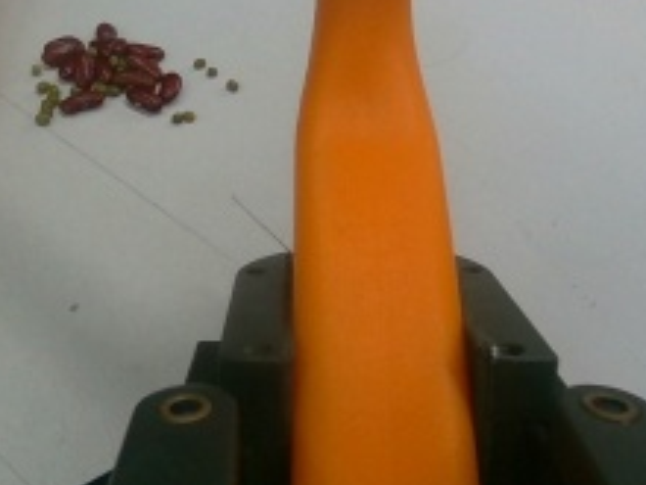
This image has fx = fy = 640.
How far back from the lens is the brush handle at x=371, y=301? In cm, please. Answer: Roughly 8.8 cm from the viewpoint.
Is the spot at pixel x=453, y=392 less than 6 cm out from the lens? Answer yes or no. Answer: No
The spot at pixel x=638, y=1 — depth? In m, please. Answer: The spot at pixel x=638, y=1 sits about 0.364 m away.
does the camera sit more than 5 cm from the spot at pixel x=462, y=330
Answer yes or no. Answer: Yes
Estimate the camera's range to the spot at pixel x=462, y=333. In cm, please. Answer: Roughly 8.6 cm from the viewpoint.
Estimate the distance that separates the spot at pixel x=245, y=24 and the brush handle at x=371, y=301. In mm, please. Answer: Around 242 mm.
